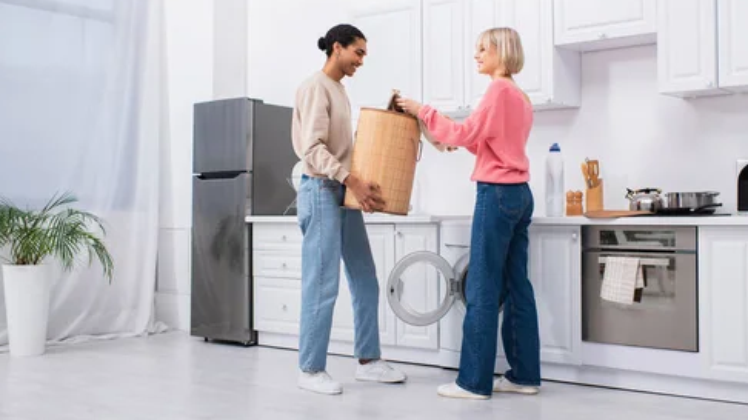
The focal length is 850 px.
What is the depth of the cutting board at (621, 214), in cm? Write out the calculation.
Endpoints: (583, 215), (650, 212)
Real span ~ 29.7 cm
Apparent span = sqrt((650 - 583)**2 + (215 - 212)**2) = 67 px
Distance from the camera = focal length * real span / apparent span = 850 * 29.7 / 67 = 376.8 cm
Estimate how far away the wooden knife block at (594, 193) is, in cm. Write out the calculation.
Endpoints: (599, 179), (600, 211)
Real span ~ 16.5 cm
Apparent span = sqrt((600 - 599)**2 + (211 - 179)**2) = 32 px
Distance from the camera = focal length * real span / apparent span = 850 * 16.5 / 32 = 438.3 cm
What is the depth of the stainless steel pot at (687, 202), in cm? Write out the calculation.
Endpoints: (662, 205), (720, 203)
Real span ~ 25.8 cm
Apparent span = sqrt((720 - 662)**2 + (205 - 203)**2) = 58 px
Distance from the camera = focal length * real span / apparent span = 850 * 25.8 / 58 = 378.1 cm
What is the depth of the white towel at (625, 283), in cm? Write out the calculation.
Endpoints: (622, 256), (622, 304)
Real span ~ 21.3 cm
Apparent span = 304 - 256 = 48 px
Distance from the camera = focal length * real span / apparent span = 850 * 21.3 / 48 = 377.2 cm
